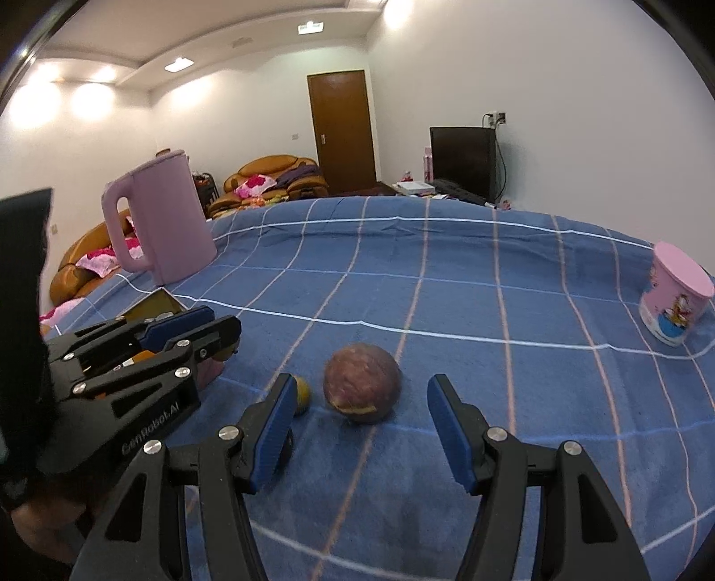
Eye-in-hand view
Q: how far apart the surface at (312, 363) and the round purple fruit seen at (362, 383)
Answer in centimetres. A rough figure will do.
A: About 8cm
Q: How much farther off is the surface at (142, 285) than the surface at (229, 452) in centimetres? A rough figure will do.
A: About 33cm
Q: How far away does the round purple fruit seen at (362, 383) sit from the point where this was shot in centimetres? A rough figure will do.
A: About 15cm
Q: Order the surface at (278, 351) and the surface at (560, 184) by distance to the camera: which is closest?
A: The surface at (278, 351)
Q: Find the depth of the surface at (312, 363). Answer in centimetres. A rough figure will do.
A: About 22cm
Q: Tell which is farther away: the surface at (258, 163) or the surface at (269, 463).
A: The surface at (258, 163)
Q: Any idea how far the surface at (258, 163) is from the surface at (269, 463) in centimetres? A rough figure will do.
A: About 407cm
